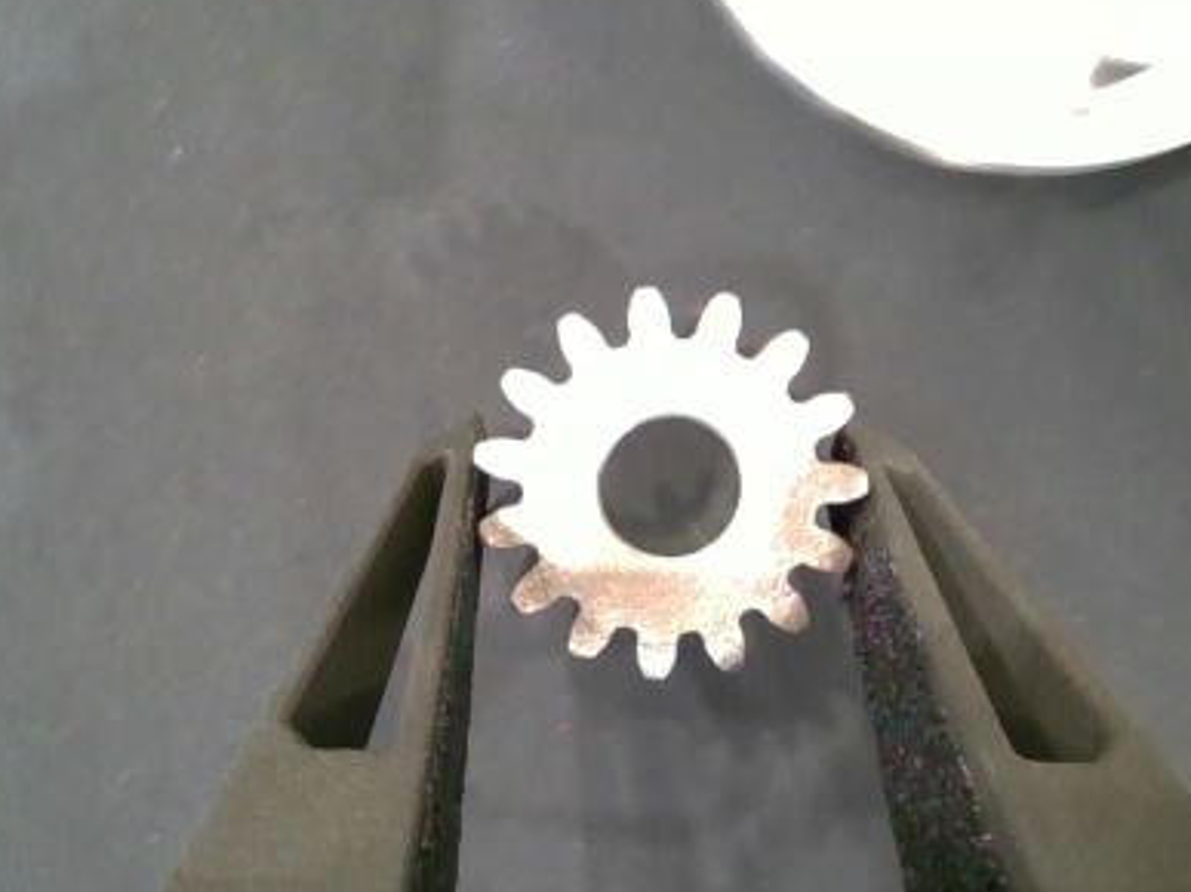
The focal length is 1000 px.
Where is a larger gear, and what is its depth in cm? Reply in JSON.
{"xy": [666, 376], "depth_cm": 10.4}
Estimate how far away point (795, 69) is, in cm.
17.4
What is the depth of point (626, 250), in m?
0.178
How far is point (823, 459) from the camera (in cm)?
11.6
